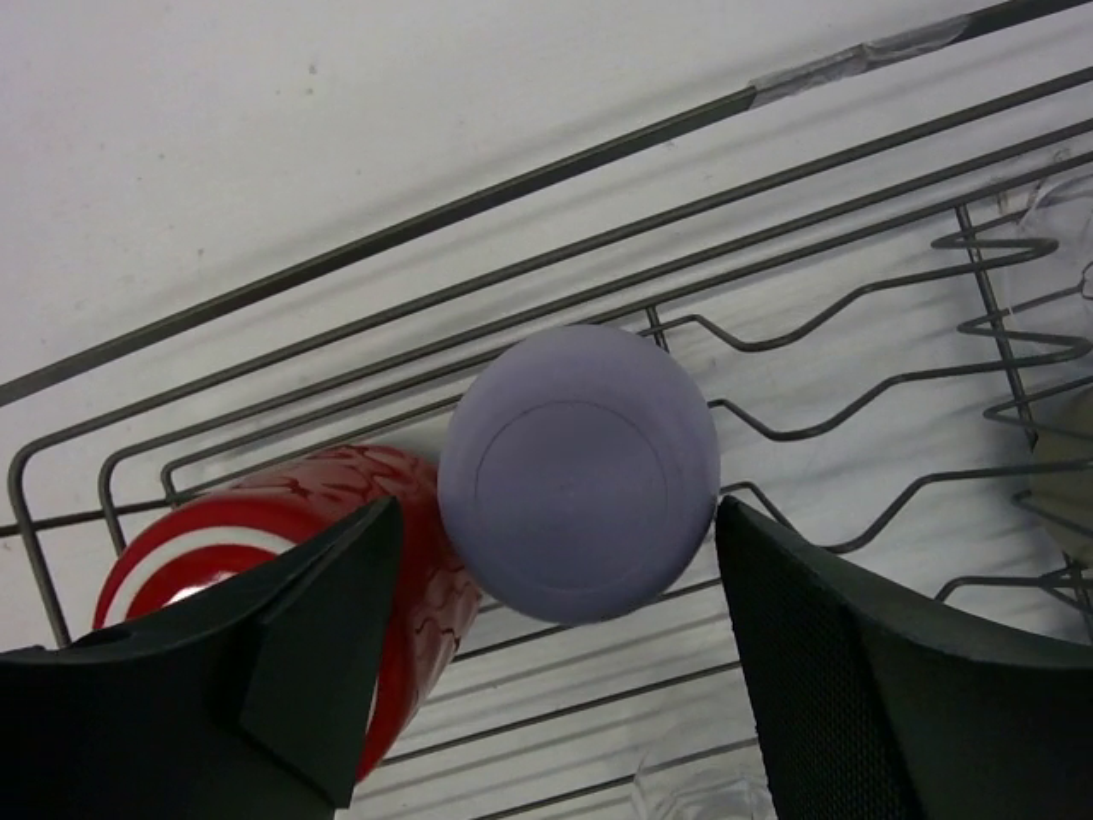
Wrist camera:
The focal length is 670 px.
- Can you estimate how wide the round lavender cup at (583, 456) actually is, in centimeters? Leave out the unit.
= 5.7
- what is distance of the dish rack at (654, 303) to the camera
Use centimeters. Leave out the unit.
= 25.3
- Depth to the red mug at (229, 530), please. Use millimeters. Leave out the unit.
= 156
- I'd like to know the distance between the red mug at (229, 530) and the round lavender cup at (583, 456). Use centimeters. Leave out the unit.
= 8.7
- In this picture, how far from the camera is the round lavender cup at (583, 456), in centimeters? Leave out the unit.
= 13.0
